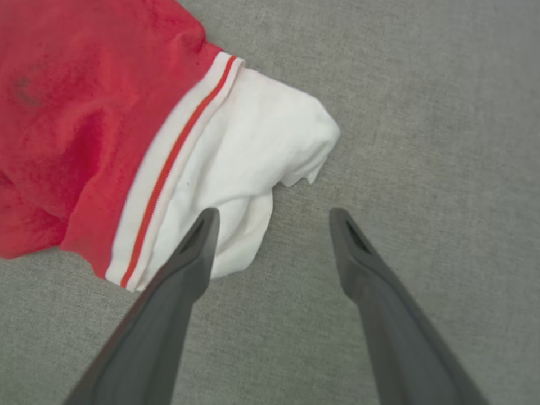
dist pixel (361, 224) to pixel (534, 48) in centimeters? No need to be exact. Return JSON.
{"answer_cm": 21}

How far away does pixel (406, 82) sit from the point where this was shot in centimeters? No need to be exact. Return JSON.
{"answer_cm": 18}

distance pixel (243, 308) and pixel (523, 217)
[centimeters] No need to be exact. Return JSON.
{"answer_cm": 19}

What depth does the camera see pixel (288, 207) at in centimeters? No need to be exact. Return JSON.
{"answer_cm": 16}

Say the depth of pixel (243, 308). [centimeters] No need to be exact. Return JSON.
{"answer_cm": 15}

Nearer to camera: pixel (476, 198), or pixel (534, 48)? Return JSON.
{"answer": "pixel (476, 198)"}

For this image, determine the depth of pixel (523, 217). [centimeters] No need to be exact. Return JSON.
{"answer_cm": 17}

